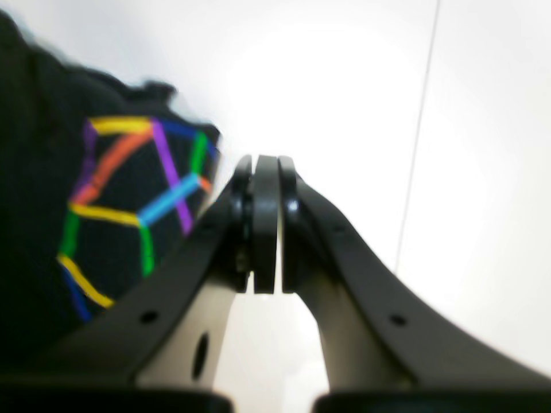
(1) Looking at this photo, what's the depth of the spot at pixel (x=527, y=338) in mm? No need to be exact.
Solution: 222 millimeters
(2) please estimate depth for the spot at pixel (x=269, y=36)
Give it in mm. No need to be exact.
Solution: 221 millimeters
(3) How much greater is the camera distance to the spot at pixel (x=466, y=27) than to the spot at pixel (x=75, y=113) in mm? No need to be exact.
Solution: 30 millimeters
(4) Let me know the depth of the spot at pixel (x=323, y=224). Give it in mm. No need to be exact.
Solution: 84 millimeters
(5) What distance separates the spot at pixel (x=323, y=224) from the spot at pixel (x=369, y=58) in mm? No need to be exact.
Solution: 184 millimeters
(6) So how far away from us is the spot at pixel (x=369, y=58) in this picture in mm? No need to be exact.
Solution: 222 millimeters
